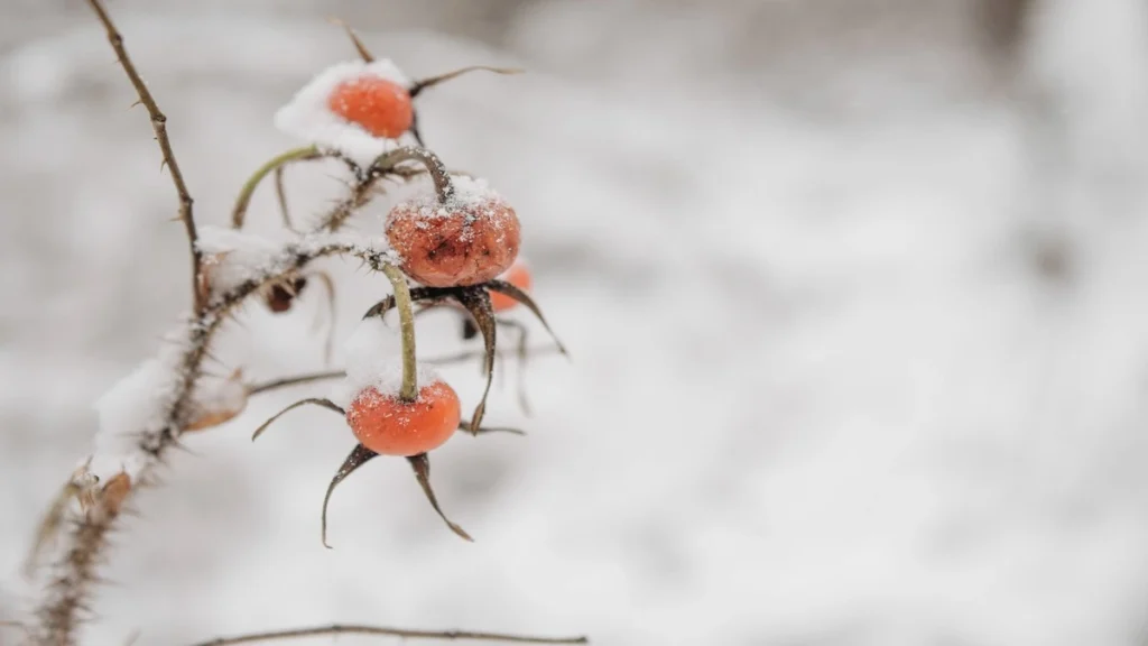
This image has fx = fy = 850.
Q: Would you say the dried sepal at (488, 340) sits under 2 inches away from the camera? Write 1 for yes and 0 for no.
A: 0
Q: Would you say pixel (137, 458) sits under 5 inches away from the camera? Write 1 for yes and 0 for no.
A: 0
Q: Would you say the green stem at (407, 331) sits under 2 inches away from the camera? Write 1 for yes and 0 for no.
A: 0
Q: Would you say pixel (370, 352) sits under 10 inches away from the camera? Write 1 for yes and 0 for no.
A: 1
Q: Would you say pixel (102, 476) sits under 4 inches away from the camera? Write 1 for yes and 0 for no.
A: 0
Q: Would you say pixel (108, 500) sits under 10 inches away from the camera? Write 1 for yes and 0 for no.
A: 1
